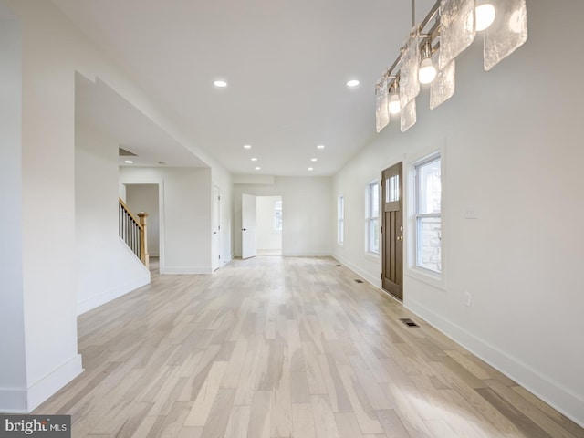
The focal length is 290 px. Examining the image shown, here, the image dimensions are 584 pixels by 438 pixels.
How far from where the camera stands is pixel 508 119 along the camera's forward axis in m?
2.06

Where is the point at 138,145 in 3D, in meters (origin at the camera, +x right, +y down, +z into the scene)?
(-2.47, -1.18, 4.58)

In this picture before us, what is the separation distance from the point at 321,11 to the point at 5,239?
251 cm

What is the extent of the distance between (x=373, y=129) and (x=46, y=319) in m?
4.56

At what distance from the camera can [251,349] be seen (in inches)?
101

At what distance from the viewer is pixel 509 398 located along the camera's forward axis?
1.81 m

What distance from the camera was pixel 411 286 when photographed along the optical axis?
3.73 meters

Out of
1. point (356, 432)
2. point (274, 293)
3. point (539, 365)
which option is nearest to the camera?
point (356, 432)

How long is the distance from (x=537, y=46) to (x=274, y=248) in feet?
34.7

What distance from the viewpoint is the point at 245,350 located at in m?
2.53

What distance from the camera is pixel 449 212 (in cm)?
286

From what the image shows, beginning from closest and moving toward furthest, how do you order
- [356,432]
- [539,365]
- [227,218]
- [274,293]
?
[356,432] → [539,365] → [274,293] → [227,218]

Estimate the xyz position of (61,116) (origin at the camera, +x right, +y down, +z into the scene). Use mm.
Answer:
(-1604, -715, 1986)

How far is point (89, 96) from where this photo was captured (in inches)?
108

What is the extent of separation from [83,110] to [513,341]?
4.51 m

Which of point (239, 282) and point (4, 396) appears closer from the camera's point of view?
point (4, 396)

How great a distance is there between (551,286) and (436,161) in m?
2.00

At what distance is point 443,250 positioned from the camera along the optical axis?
2.94 meters

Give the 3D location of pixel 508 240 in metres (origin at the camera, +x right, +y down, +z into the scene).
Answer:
(1.59, 0.16, 2.09)

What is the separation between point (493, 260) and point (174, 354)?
2.75 m

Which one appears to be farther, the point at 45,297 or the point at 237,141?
the point at 237,141

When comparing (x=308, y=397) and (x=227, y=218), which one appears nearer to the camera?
(x=308, y=397)

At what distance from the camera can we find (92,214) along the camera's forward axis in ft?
12.9
